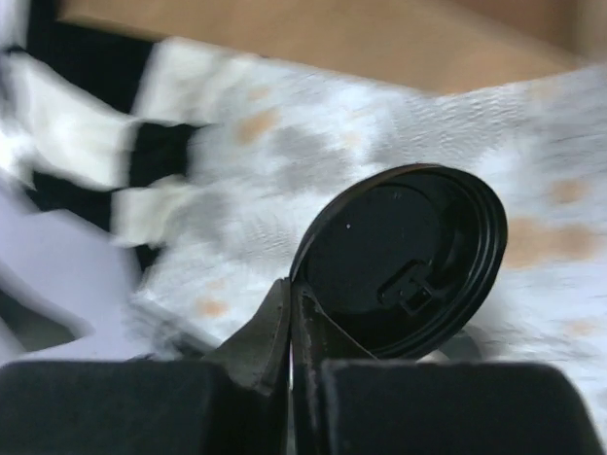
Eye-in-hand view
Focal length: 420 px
Query: Which is the more distant of the black lid at (400, 261) and pixel (556, 387)?
Result: The black lid at (400, 261)
Query: What depth does the camera see pixel (3, 242) at? I need it in cm.
Result: 74.0 cm
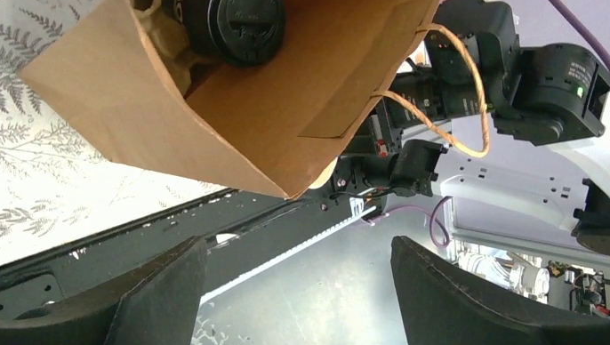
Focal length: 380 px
Query: Which is the more distant of pixel (132, 259) and the black lid at (234, 10)?
Result: Pixel (132, 259)
Query: What depth does the camera see pixel (364, 260) at? I need it in cm.
Result: 72.7 cm
